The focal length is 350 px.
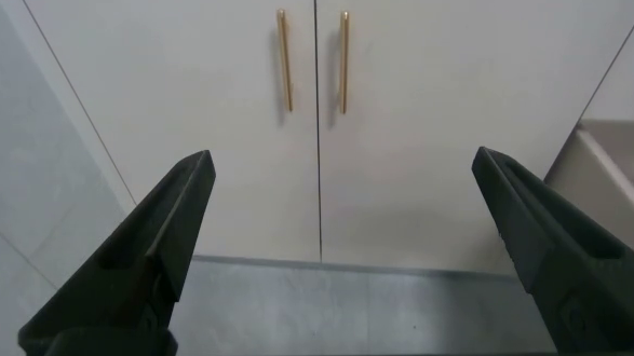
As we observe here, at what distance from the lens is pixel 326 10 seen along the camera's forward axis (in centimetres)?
45.4

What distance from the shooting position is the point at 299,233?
0.787 m

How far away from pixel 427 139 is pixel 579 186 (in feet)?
0.832

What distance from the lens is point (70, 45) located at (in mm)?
514

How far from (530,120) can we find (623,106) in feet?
0.445

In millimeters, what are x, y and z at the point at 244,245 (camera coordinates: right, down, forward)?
(-171, 160, 826)

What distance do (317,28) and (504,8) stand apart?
0.797ft

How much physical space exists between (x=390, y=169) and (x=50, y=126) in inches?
23.03

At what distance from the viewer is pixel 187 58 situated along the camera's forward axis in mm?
515

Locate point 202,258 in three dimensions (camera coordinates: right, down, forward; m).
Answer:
(-0.316, 0.223, 0.964)

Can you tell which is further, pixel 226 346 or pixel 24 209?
pixel 226 346

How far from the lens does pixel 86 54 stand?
1.710 feet

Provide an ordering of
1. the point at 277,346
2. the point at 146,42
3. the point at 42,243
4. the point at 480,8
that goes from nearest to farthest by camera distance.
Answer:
the point at 480,8
the point at 146,42
the point at 42,243
the point at 277,346

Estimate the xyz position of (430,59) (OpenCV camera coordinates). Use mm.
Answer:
(161, -168, 490)

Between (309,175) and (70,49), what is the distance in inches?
16.89

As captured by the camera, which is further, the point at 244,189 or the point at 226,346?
the point at 226,346

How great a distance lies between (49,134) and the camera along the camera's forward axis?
0.570 metres

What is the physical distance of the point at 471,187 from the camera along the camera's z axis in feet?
2.128

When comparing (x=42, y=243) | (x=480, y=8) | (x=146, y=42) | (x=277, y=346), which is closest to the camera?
(x=480, y=8)

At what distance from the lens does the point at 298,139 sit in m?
0.605

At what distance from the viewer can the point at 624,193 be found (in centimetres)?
45.9

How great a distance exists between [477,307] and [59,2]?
1.033 meters
